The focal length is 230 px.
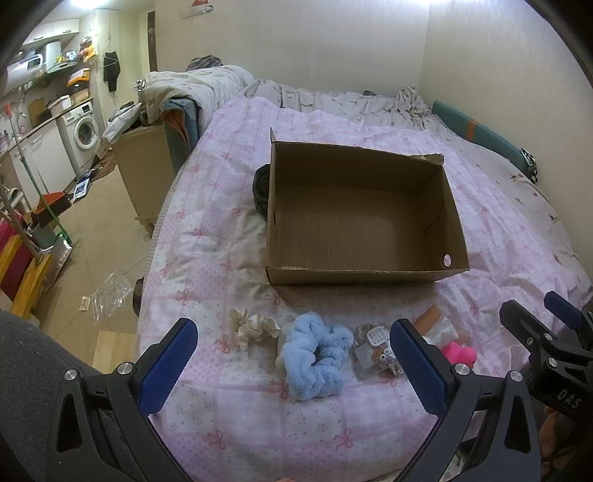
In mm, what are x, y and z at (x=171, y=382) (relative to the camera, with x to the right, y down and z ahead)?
(-51, 54, 74)

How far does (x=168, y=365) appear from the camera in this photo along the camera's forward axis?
7.4cm

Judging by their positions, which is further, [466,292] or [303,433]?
[466,292]

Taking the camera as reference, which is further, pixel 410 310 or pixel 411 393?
pixel 410 310

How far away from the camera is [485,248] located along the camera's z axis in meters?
0.373

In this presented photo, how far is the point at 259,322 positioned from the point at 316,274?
0.081 m

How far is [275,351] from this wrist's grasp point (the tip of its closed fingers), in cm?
14.5

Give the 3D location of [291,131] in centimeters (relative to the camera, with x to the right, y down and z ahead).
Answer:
(-0.9, -44.2, 75.2)

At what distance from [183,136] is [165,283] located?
0.383 m

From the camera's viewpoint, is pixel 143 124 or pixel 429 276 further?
pixel 143 124

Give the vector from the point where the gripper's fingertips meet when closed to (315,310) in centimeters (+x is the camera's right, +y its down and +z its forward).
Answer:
(2.8, 4.0, 15.6)

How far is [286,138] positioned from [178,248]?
1.798ft

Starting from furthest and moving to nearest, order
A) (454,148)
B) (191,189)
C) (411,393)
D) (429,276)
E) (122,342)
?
1. (454,148)
2. (122,342)
3. (191,189)
4. (429,276)
5. (411,393)

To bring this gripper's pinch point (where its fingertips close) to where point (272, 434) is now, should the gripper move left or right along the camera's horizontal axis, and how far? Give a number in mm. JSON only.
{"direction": "left", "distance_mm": 21}

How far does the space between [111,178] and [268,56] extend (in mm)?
1657

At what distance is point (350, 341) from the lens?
23.4 centimetres

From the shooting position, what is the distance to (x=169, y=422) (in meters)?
0.162

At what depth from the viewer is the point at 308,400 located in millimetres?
198

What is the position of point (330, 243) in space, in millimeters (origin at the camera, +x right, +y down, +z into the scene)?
(57, -14, 354)

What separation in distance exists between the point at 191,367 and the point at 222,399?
2.19 inches

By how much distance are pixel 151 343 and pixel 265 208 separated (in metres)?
0.290

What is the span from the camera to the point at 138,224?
1.093 meters

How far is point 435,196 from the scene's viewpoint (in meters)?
0.328

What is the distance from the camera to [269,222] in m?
0.253

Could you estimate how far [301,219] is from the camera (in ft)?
1.203

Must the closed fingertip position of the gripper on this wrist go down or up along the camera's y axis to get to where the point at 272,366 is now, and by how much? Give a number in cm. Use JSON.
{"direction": "down", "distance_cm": 9.4}

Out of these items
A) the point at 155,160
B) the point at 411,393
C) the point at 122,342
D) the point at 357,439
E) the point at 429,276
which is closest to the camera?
the point at 357,439
